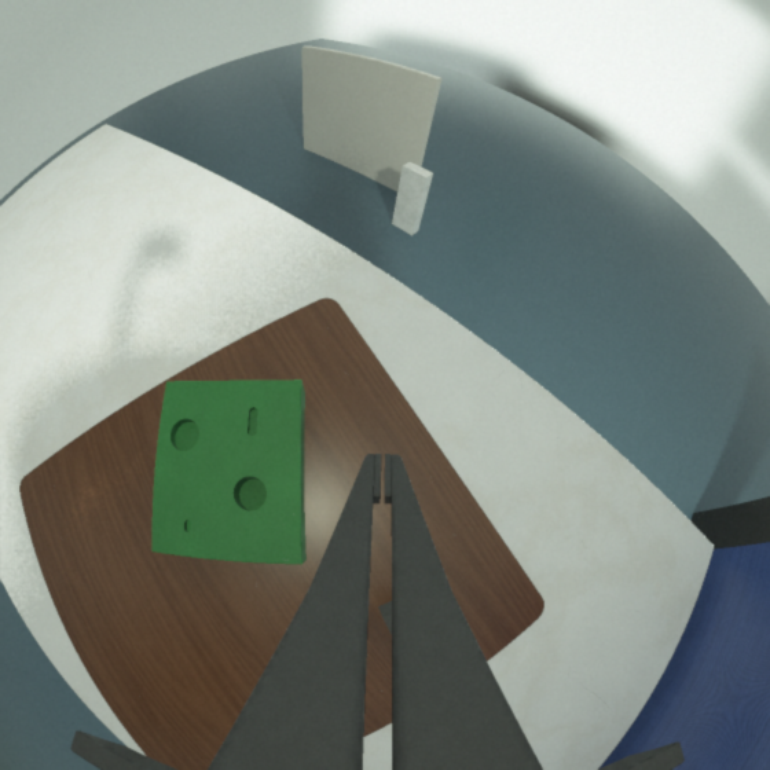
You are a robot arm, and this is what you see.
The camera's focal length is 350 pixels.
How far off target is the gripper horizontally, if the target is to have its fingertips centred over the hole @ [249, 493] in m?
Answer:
0.078
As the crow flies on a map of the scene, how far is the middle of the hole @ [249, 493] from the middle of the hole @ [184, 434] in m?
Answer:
0.066
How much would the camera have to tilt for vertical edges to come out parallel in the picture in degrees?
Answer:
66
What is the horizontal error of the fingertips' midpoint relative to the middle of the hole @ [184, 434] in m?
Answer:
0.135
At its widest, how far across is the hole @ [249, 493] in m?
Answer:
0.023
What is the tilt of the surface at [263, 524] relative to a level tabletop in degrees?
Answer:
0
